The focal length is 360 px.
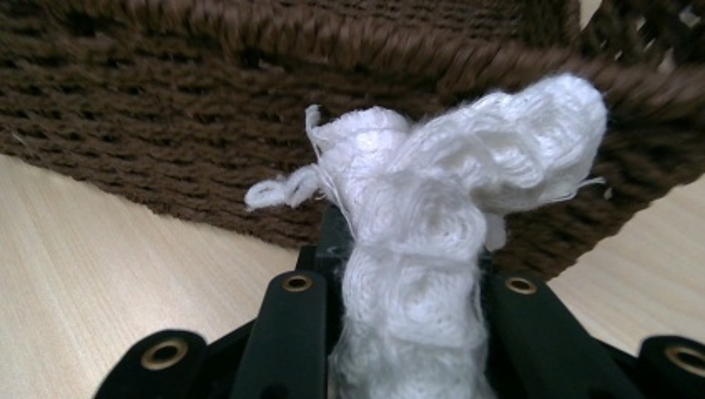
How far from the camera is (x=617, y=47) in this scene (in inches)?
4.66

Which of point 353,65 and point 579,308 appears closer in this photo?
point 353,65

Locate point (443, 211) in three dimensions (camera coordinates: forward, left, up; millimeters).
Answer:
(69, -17, -2)

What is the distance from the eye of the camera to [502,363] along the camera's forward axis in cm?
6.3

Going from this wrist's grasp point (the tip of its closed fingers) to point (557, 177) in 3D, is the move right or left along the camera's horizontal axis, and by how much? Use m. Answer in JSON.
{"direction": "right", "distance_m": 0.029}

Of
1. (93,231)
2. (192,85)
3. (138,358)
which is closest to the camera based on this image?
(138,358)

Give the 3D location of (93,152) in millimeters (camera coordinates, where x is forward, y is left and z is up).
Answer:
(160, 115, 21)

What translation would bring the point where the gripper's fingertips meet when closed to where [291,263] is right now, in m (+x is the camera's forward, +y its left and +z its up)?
(0.068, 0.039, -0.025)

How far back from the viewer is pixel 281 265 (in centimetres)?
18.0

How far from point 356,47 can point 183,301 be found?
14.8 cm

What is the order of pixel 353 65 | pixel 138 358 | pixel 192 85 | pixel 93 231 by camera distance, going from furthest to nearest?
pixel 93 231 → pixel 192 85 → pixel 353 65 → pixel 138 358

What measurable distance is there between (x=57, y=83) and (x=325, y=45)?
107 millimetres

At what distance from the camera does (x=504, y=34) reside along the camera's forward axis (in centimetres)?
26.8

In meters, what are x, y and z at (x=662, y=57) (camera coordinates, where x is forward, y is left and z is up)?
(0.097, -0.084, 0.038)

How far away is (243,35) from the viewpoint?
8.1 cm

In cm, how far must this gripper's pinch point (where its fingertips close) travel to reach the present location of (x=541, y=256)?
5.2

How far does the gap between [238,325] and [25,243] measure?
12.2cm

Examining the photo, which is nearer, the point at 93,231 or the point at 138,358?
the point at 138,358

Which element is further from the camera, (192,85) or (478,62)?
(192,85)

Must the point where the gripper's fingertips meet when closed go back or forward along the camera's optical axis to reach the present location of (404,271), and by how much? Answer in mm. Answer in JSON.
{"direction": "back", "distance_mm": 45}

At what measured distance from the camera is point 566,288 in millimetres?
176

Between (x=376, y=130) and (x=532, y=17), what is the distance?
243mm

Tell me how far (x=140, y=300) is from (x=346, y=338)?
143 mm

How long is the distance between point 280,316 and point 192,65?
0.234 ft

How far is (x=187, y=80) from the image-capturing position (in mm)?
99

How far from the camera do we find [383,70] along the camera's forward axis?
0.078m

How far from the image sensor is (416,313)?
0.064 metres
